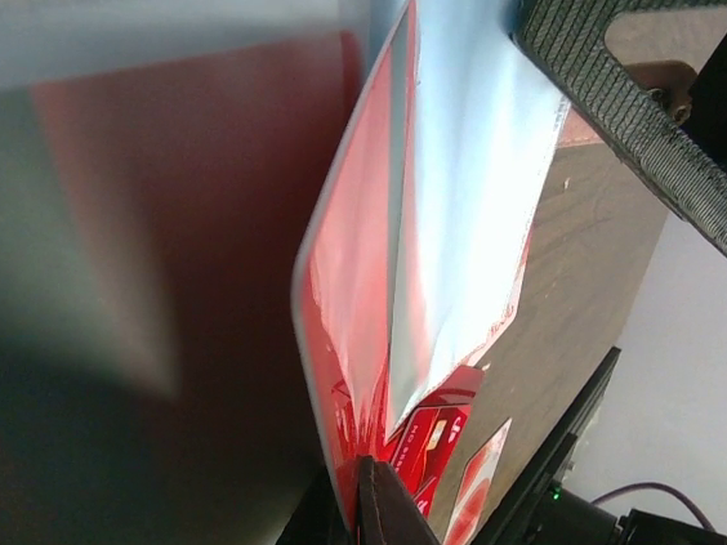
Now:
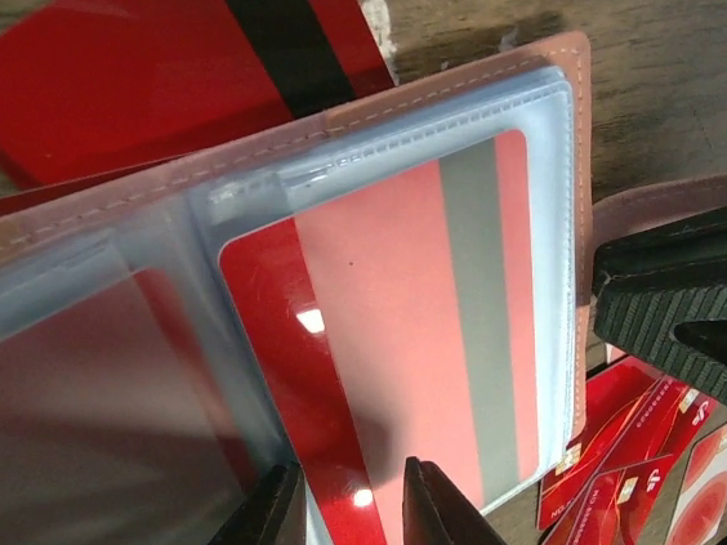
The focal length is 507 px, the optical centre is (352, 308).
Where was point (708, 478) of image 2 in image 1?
[475, 487]
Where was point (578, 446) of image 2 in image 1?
hidden
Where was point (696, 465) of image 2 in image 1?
[467, 480]
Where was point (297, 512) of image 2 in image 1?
on the gripper
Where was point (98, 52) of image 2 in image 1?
out of view
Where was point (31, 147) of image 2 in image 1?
out of view
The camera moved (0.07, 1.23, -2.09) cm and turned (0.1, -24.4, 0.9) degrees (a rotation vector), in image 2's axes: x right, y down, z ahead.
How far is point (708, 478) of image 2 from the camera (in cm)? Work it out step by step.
In image 1: (475, 487)
Lens distortion: small
With the camera's turn undone = (475, 487) rotated by (-0.1, 24.4, -0.9) degrees = (753, 526)
Parallax in y = 526 − 478 = 48 px
Pixels from centre = 526 − 308 = 218 px
Depth = (focal length × move down − pixels from centre × move ahead) / parallax = (507 × 1.23 − 218 × (-2.09)) / 48 = (623.61 − (-455.62)) / 48 = 1079.23 / 48 = 22.5 cm
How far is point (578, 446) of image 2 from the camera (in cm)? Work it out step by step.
In image 1: hidden, so can't triangulate
Estimated depth ≈ 15.5 cm
